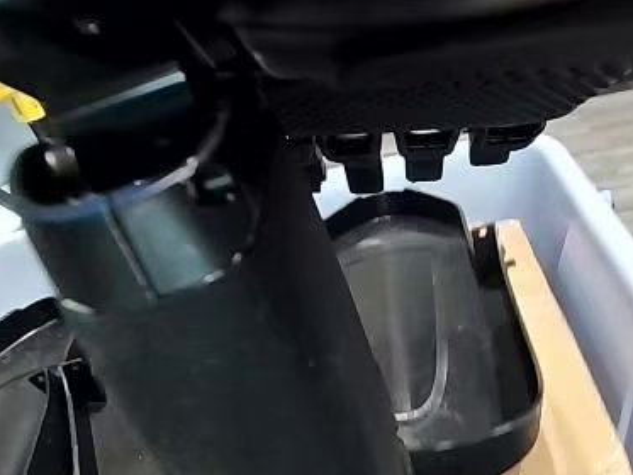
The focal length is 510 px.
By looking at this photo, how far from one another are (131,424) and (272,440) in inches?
0.79

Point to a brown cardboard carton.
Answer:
(547, 470)

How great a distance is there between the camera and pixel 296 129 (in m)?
0.069

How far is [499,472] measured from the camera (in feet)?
0.690

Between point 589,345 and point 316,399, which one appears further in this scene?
point 589,345

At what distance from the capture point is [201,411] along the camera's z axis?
68mm

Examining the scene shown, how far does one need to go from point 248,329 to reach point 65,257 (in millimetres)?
21

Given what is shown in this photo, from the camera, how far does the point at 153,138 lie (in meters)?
0.058

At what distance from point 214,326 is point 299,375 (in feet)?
0.047

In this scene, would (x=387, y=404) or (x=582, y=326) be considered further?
(x=582, y=326)

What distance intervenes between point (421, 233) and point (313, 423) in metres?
0.340

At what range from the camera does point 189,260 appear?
6.0 centimetres

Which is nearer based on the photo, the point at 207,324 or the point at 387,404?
the point at 207,324

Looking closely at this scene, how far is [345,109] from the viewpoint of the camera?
0.064m

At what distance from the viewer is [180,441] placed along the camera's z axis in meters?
0.072

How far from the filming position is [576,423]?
232 millimetres

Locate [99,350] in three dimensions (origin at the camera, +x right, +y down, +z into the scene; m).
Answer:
(-0.026, 0.014, 0.065)

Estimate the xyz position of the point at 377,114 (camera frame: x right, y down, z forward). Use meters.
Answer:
(0.008, -0.015, 0.065)
